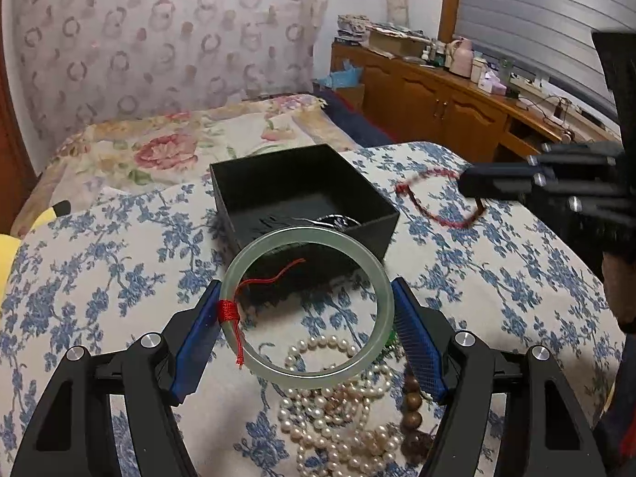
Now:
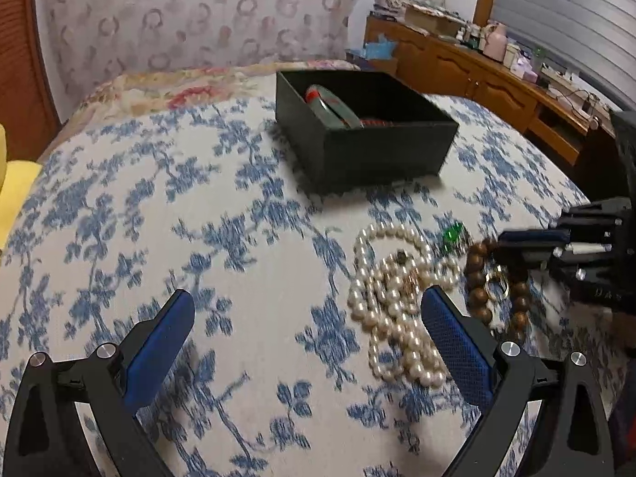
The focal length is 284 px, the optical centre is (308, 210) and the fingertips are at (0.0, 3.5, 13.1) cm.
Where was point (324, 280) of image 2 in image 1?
[256, 397]
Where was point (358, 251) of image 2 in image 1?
[288, 368]
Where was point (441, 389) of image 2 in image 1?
out of view
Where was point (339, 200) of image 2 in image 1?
[274, 310]
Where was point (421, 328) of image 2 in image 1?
[345, 437]
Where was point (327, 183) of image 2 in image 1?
[262, 292]
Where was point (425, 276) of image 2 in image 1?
[352, 390]
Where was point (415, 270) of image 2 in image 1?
[341, 386]
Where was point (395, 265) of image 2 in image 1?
[323, 381]
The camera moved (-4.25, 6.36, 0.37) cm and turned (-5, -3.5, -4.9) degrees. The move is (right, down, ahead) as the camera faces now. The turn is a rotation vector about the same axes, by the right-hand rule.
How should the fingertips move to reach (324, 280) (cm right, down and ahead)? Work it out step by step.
Match in image 1: (256, 397)
Lens distortion: too large to triangulate
Depth ≈ 16.1 cm
Right of the camera = (x - centre x) · depth / focal length = (324 - 308) · 16.1 / 284 = 0.9 cm
Down from the camera = (y - centre y) · depth / focal length = (280 - 210) · 16.1 / 284 = 4.0 cm
Offset = (right, down, depth) - fingertips = (0.9, 4.0, 16.1) - (0.0, 3.5, 13.1) = (0.9, 0.5, 3.0) cm
Between the fingers? no
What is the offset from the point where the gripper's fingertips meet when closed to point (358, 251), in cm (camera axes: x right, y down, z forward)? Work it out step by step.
Match in image 1: (288, 368)
Lens distortion: too large to triangulate
Depth ≈ 17.4 cm
Right of the camera = (x - centre x) · depth / focal length = (358 - 308) · 17.4 / 284 = 3.1 cm
Down from the camera = (y - centre y) · depth / focal length = (251 - 210) · 17.4 / 284 = 2.5 cm
Offset = (right, down, depth) - fingertips = (3.1, 2.5, 17.4) - (0.0, 3.5, 13.1) = (3.1, -1.0, 4.3) cm
Between the fingers? no
